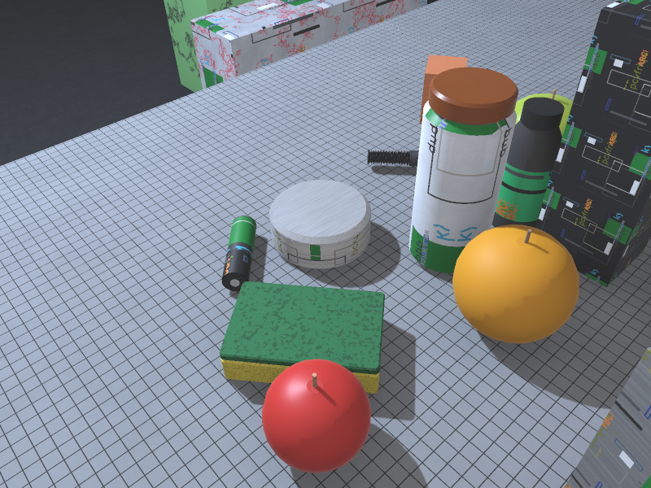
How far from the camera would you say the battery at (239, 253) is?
It's 44.1 cm away.
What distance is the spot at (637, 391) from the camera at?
I'd say 17.9 cm.
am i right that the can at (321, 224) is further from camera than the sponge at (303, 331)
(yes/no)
Yes
